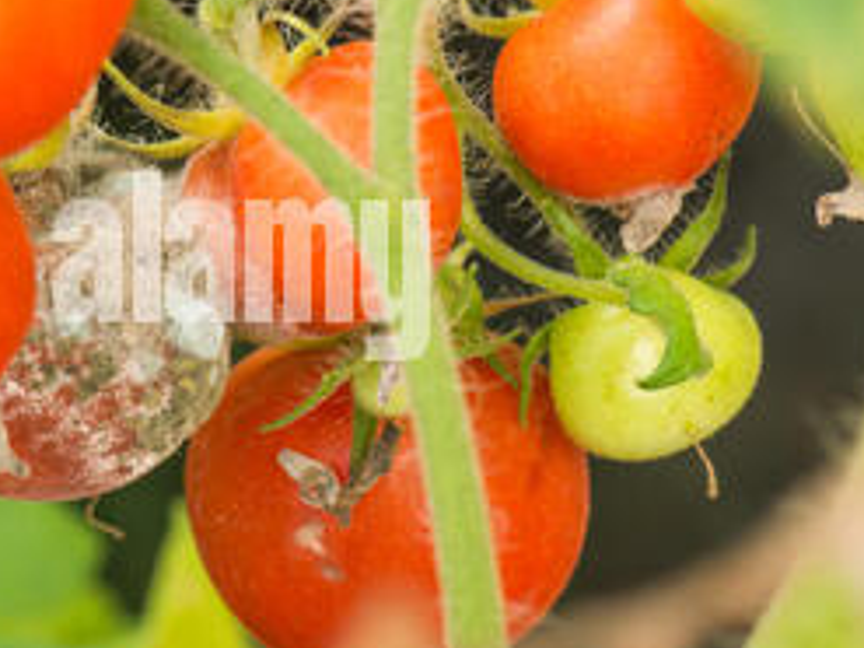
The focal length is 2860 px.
Q1. Where along the depth axis is the ripe red tomato at (386, 523), counting from the camera in m? Roughly is fine.
A1. 0.27

Q2. Distance between point (61, 478) and the ripe red tomato at (386, 523) please
Give it in m. Roughly is fine.
A2. 0.03

Q3. Work out how far point (271, 373) is from point (683, 106). Give it in m. Roughly is fine.
A3. 0.05

